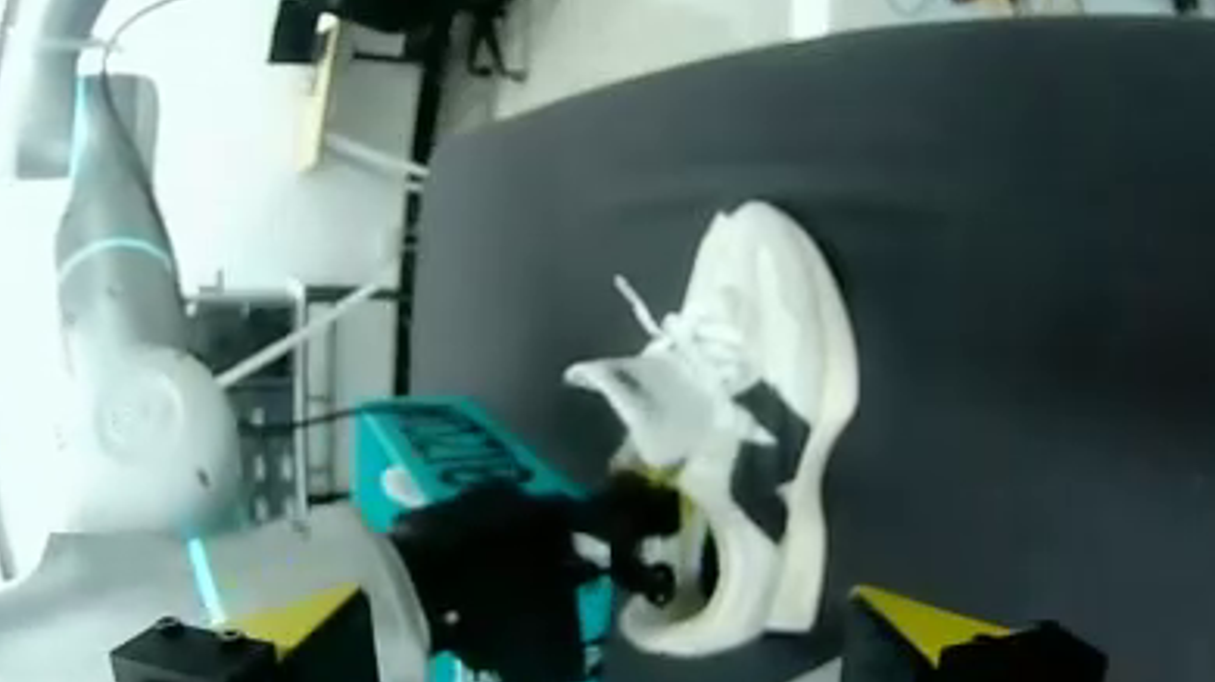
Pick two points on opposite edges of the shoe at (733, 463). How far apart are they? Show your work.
Real span: about 24.2 cm
Opposite edges: (691, 270), (769, 626)
Span in the image = sqrt((769 - 691)^2 + (626 - 270)^2) = 364 px
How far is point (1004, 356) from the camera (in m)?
0.30
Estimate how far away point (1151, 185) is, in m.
0.23
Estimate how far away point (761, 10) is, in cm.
141.1
